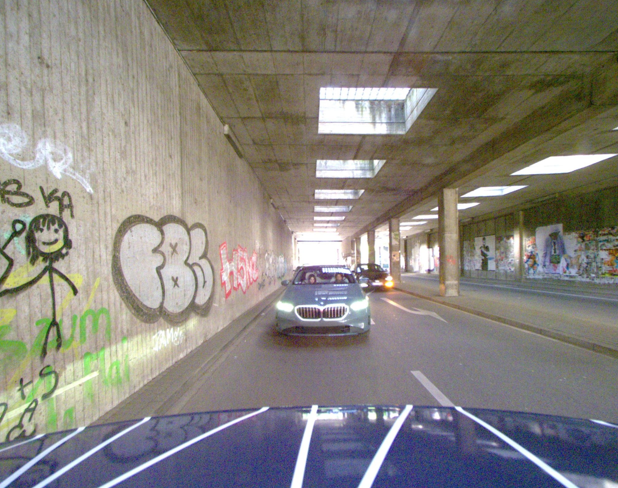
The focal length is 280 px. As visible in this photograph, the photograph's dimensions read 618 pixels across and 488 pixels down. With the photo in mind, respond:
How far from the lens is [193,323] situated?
4.89 metres

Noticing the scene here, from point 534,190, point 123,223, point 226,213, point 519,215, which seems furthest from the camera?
point 519,215

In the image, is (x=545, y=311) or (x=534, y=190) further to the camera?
(x=534, y=190)

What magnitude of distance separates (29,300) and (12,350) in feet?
1.17

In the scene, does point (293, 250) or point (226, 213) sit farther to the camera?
point (293, 250)

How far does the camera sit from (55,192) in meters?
2.43

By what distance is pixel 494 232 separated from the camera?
20402mm

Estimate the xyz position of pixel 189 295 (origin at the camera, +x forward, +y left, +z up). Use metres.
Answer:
(4.77, 2.05, -0.90)

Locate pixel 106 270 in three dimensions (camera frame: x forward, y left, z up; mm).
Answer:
(2908, 2084, -281)

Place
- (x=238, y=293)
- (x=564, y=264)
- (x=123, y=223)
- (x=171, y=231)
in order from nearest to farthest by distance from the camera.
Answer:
1. (x=123, y=223)
2. (x=171, y=231)
3. (x=238, y=293)
4. (x=564, y=264)

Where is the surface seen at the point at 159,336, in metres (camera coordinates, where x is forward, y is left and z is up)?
(3.79, 2.05, -1.28)

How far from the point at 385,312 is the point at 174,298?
668cm

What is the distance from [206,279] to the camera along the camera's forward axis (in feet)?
18.2

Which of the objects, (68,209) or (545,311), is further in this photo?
(545,311)

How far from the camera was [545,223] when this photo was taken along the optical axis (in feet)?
51.8

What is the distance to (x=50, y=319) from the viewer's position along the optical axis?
7.43ft

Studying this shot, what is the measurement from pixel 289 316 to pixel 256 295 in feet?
17.5

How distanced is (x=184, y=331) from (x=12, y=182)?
301cm

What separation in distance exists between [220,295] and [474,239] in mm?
22890

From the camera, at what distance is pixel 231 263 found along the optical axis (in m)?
7.26

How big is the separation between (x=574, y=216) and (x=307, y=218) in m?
15.4

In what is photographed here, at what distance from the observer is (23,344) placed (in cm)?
205

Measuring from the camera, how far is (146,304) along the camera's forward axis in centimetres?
356
